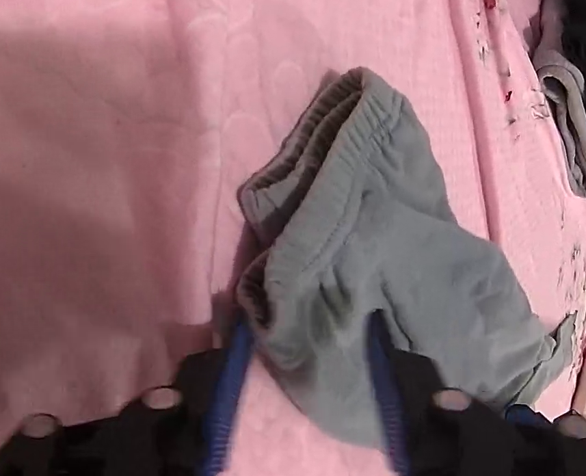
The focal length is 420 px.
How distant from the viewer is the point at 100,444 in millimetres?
69

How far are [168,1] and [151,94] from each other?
0.04 m

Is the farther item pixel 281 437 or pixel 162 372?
pixel 281 437

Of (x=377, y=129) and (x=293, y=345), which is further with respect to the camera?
(x=377, y=129)

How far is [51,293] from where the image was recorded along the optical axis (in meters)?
0.09

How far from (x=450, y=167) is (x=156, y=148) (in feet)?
0.65

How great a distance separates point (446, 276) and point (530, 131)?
29.5cm

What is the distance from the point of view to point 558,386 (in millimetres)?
525

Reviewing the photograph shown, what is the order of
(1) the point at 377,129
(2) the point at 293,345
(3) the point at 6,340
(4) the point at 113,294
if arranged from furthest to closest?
(1) the point at 377,129, (2) the point at 293,345, (4) the point at 113,294, (3) the point at 6,340

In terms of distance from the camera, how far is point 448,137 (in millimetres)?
255

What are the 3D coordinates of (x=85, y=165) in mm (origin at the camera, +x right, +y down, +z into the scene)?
(-55, -19, 101)

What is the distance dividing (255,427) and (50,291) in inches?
3.17

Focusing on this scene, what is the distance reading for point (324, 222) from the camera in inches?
5.68

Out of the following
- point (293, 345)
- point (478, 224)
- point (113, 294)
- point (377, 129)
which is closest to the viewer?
point (113, 294)

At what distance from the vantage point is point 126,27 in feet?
0.36

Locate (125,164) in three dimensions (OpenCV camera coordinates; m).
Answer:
(-0.047, -0.020, 0.110)

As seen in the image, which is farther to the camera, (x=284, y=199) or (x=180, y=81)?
(x=284, y=199)

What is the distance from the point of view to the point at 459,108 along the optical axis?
266mm

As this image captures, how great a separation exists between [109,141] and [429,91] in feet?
0.66

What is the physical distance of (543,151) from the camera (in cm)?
41.7

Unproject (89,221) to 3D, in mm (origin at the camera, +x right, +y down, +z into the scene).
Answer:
(-53, -4, 101)

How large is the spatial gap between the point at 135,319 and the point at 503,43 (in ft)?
1.23

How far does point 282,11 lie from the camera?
158 mm
